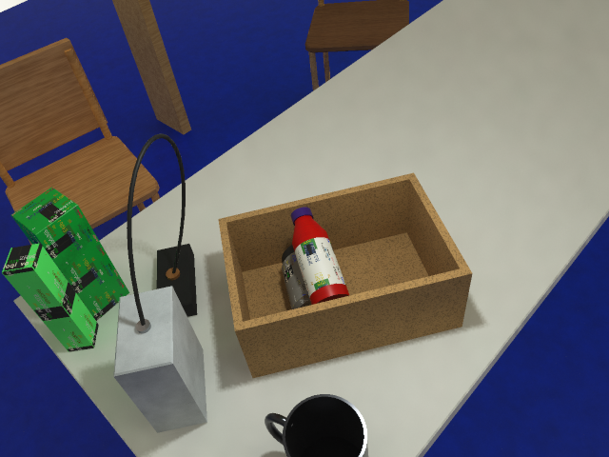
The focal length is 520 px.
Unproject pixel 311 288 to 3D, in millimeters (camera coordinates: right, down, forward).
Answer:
(9, 76, 671)

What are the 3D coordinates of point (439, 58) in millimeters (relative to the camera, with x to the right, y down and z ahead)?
(311, -393, 1227)

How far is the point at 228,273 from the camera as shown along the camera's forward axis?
69.5 centimetres

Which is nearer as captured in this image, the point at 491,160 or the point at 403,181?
the point at 403,181

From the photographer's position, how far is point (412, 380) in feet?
2.275

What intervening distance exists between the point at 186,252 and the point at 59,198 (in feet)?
0.706

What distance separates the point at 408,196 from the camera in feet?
2.649

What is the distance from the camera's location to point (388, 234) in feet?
2.824

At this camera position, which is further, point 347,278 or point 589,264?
point 589,264

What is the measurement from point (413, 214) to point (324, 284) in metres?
0.220

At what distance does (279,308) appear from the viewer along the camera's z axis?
0.790m

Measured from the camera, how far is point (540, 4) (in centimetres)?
134.6

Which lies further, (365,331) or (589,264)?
(589,264)

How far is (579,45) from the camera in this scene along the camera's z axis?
1.196m

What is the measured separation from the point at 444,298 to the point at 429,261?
0.355ft

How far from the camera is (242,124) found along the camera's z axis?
8.899 feet

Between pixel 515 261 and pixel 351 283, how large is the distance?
249 millimetres
